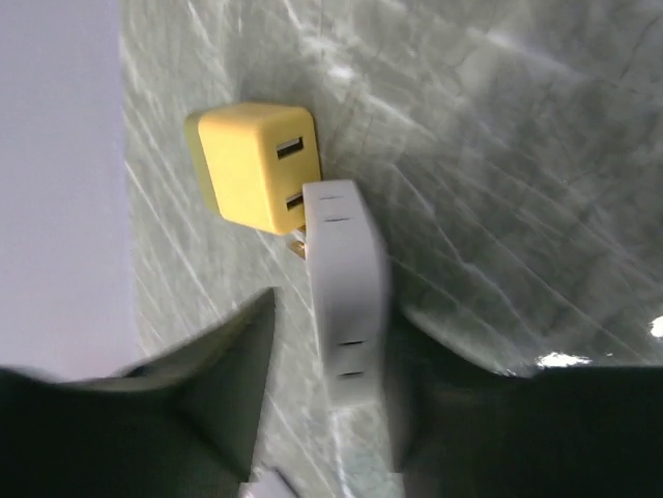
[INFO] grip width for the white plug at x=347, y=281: 0.022 metres
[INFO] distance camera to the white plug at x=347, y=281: 0.109 metres
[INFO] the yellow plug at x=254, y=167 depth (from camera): 0.129 metres
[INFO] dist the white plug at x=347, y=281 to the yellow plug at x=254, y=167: 0.049 metres
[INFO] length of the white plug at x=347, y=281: 0.070 metres
